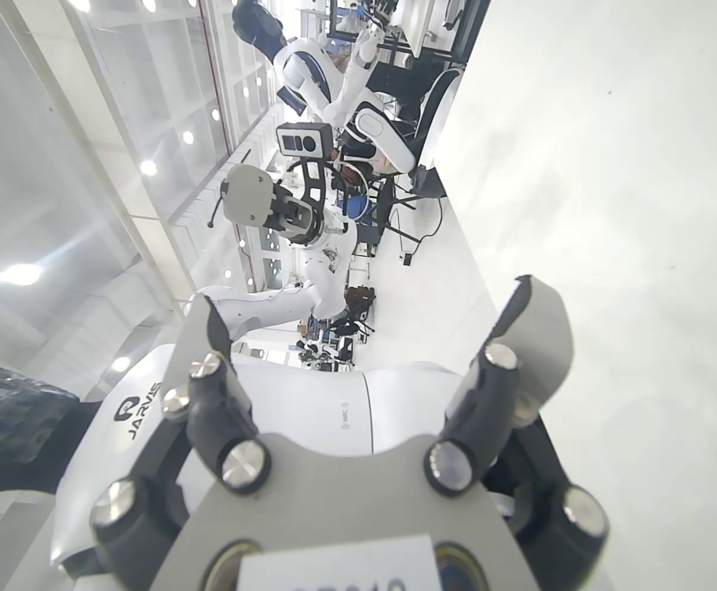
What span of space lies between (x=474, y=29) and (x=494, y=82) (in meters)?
2.120

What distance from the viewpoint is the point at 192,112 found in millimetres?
4559

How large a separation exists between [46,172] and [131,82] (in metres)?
1.680

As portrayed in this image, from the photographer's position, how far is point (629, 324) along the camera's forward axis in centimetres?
17.0

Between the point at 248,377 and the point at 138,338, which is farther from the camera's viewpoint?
the point at 138,338

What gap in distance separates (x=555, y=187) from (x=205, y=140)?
21.300 ft

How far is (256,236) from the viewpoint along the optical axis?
6.145 meters

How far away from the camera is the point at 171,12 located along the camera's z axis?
145.71 inches

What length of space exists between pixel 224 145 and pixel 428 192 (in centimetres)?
581.8

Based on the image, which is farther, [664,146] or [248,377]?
[248,377]

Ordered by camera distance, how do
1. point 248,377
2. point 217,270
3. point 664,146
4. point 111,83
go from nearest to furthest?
point 664,146 < point 248,377 < point 111,83 < point 217,270

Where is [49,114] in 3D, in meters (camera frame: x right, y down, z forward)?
(-3.284, -1.926, 2.674)

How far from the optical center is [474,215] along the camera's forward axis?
362 millimetres

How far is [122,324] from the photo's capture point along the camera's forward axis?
4199mm

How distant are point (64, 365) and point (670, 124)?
5.242 meters

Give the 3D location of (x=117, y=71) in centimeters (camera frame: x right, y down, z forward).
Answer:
(-304.6, -283.9, 316.9)

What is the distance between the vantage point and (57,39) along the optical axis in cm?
238.1

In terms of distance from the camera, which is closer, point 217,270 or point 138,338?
point 138,338

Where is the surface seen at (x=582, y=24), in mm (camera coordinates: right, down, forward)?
(192, -232, 216)

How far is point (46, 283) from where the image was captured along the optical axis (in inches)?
121.82

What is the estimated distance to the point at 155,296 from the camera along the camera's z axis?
4.800 meters

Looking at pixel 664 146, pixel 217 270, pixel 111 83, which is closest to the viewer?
pixel 664 146

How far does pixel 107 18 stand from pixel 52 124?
4.798ft
